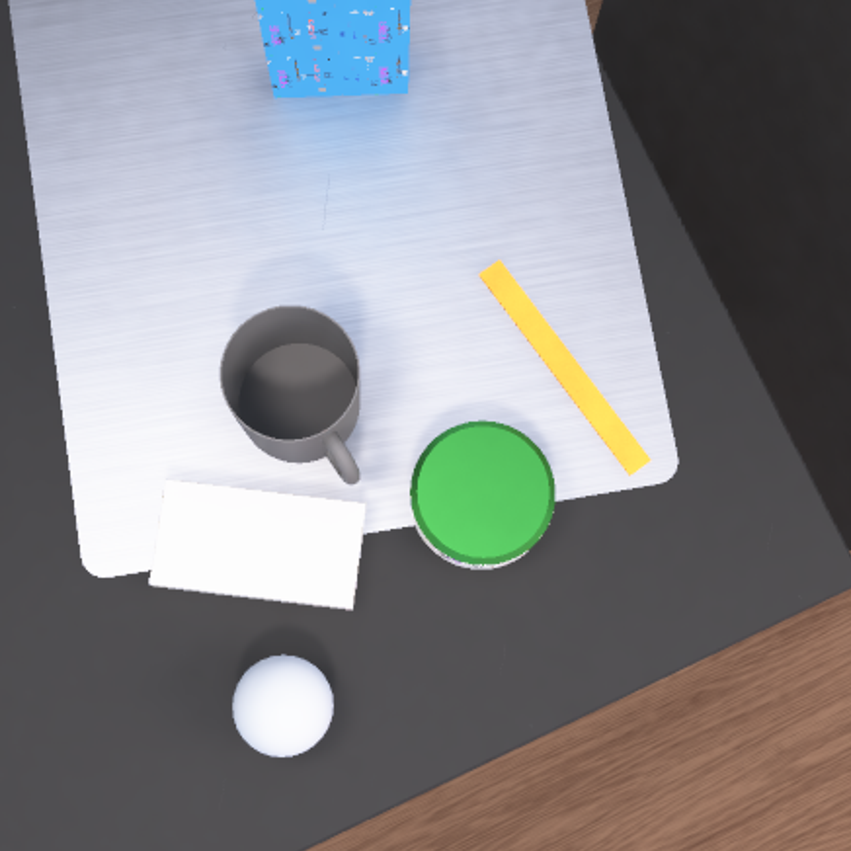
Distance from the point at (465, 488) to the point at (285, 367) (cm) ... 13.5
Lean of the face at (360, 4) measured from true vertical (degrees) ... 0
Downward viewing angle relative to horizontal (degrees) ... 80
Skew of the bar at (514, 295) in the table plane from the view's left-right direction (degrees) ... 54
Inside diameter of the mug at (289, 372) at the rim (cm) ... 7.5
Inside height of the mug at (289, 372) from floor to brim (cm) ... 8.0
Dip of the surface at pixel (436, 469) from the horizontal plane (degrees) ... 0
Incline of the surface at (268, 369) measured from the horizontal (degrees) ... 1
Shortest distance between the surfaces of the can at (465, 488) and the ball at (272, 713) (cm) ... 9.6
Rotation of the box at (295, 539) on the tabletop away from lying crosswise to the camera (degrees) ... 7
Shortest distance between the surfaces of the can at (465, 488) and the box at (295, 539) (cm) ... 2.6
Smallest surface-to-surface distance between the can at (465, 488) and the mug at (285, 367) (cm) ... 3.0
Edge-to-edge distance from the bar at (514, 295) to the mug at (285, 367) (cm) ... 10.0
